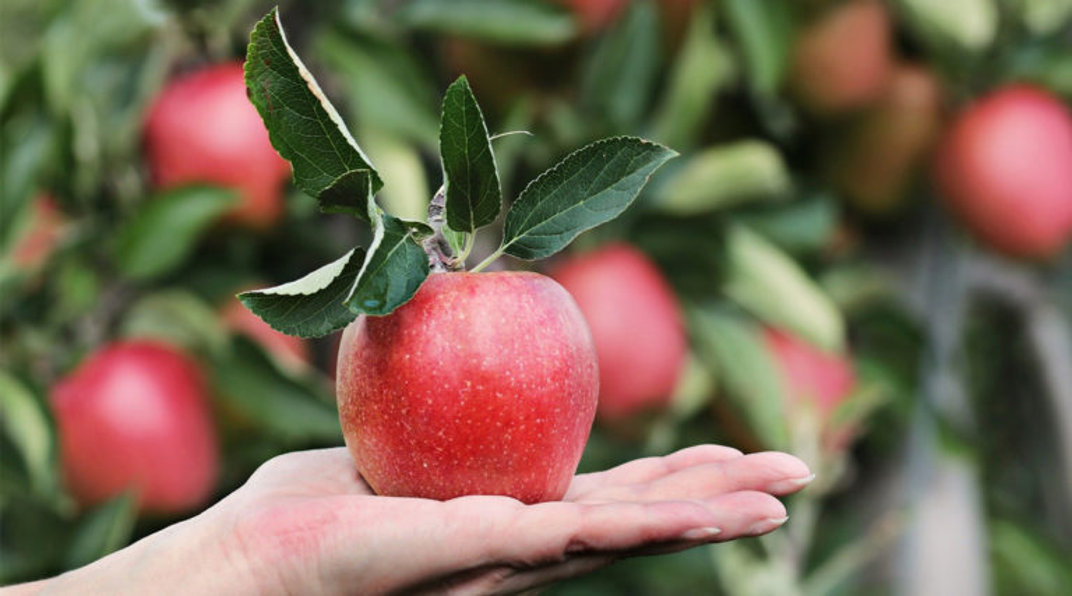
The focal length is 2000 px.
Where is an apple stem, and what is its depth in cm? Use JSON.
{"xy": [438, 239], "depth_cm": 58.3}
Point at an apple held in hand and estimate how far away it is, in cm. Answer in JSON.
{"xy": [436, 317], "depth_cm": 56.7}
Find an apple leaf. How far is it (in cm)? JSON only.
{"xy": [304, 123], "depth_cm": 54.7}
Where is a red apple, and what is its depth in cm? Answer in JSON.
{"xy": [471, 390], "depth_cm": 56.7}
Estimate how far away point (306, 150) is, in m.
0.552
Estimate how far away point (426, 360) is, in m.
0.565
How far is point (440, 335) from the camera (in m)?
0.566
